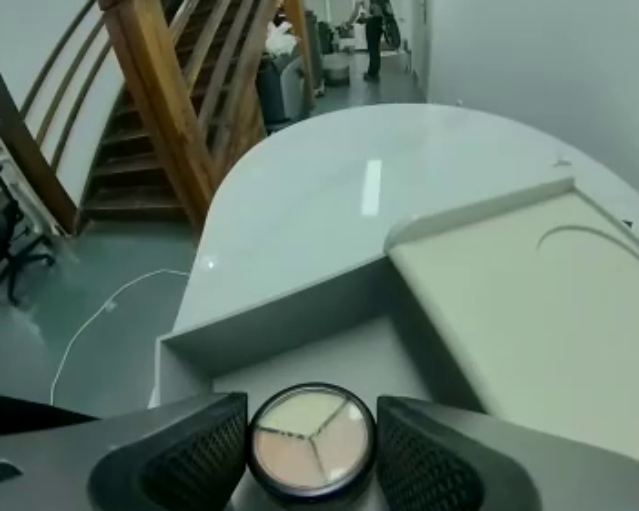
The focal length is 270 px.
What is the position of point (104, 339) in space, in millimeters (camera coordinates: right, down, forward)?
(-1121, 428, 1184)

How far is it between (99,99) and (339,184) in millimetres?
2650

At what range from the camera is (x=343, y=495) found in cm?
7.4

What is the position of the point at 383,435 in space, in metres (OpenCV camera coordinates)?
(0.023, 0.064, 0.086)

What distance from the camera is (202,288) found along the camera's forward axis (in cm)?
22.1

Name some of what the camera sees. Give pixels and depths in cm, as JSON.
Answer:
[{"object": "box", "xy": [272, 330], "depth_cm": 14.1}, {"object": "round compact", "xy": [310, 444], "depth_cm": 8.5}]

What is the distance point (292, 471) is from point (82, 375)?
1.61 meters

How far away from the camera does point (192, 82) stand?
1.11 meters

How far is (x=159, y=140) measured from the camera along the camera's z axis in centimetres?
101.2

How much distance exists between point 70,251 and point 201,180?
1531 mm

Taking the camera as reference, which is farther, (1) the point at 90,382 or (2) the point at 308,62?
(2) the point at 308,62

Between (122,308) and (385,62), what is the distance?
14.900ft

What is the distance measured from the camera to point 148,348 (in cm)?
114.8

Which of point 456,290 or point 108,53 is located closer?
point 456,290

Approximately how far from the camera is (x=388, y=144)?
14.38 inches

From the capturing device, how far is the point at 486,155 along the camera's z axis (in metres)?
0.32

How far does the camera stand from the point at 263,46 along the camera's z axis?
6.081 feet

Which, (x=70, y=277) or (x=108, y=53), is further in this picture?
(x=108, y=53)
